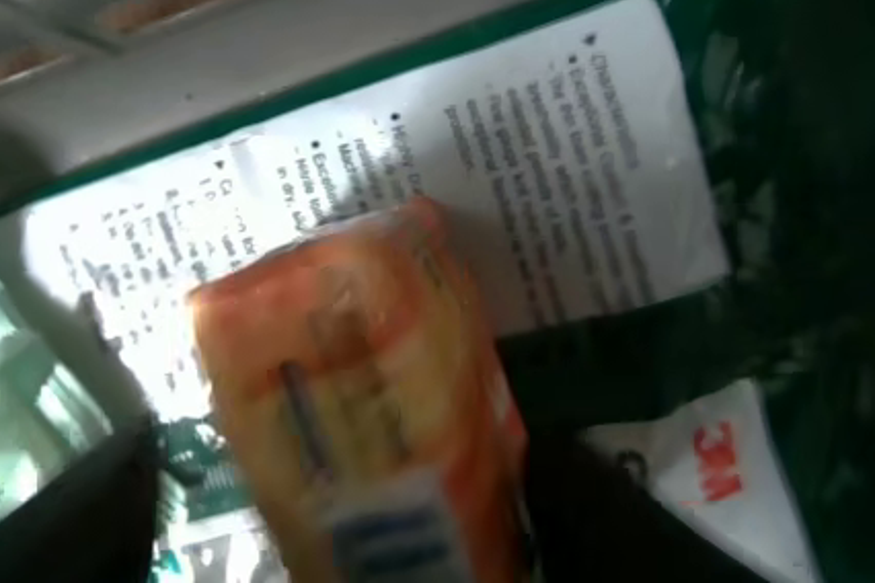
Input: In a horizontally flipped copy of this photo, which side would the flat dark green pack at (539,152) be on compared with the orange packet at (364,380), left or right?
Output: left
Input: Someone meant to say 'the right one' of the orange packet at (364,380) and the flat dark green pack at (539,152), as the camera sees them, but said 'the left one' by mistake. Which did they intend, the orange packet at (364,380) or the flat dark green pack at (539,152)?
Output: the flat dark green pack
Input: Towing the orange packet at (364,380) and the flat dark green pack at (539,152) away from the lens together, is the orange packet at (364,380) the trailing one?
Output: yes
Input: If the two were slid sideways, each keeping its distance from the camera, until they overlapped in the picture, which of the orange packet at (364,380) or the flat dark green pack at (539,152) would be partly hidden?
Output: the flat dark green pack
